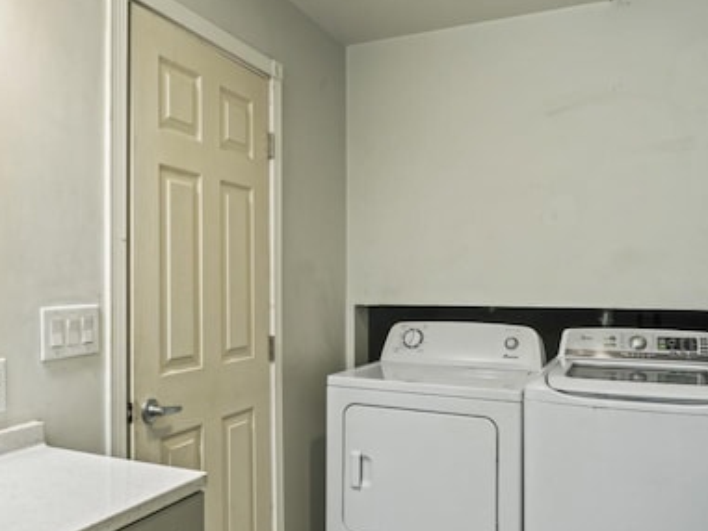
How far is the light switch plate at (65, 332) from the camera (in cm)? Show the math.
Edge pixels: (39, 332), (99, 332)
Physical size ≈ 14.5 cm
Apparent size = 99 - 39 = 60 px
Focal length ≈ 630 px
Depth = focal length * physical size / apparent size = 630 * 14.5 / 60 = 152.2 cm
